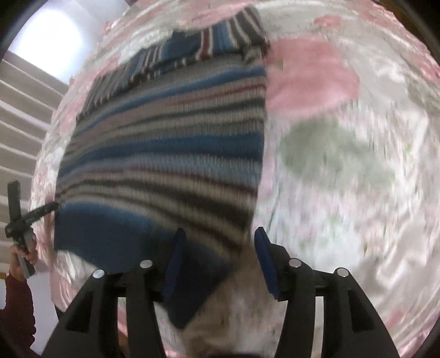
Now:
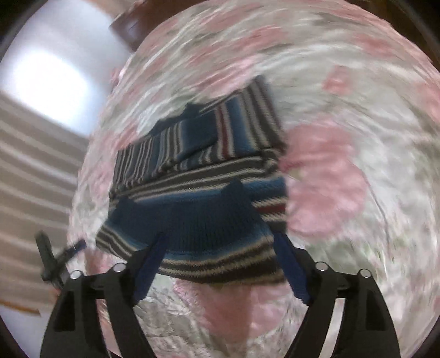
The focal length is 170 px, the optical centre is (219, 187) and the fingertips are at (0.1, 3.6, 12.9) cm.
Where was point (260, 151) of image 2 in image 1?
[241, 50]
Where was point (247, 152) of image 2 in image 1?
[226, 51]
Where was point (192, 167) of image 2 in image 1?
[165, 72]
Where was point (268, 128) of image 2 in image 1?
[251, 31]
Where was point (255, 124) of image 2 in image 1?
[239, 30]
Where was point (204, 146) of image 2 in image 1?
[182, 55]
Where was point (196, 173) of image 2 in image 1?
[169, 75]
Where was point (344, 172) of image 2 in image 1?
[332, 68]
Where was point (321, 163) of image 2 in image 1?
[306, 61]
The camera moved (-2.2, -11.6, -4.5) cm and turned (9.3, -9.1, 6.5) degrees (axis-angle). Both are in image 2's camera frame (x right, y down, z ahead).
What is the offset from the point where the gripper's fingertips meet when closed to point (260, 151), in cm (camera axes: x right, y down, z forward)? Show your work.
Same point in image 1: (241, 50)
Lens distortion: too large to triangulate
Depth: about 25.6 cm
Right of the camera: about 6.4 cm
Down from the camera: about -5.6 cm
Offset = (right, down, depth) - fingertips = (6.4, -5.6, 25.6) - (0.1, 3.6, 12.9) = (6.3, -9.2, 12.7) cm
Is that point where the fingertips would close? no
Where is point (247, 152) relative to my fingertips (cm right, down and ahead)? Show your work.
Same point in image 1: (226, 51)
Lens distortion: too large to triangulate
Depth: about 27.0 cm
Right of the camera = (x - centre x) * depth / focal length = (247 - 219) * 27.0 / 170 = 4.4 cm
Down from the camera = (y - centre y) * depth / focal length = (152 - 187) * 27.0 / 170 = -5.6 cm
Offset = (right, down, depth) - fingertips = (4.4, -5.6, 27.0) - (0.1, 3.6, 12.9) = (4.3, -9.2, 14.1) cm
Is that point where the fingertips would close? no
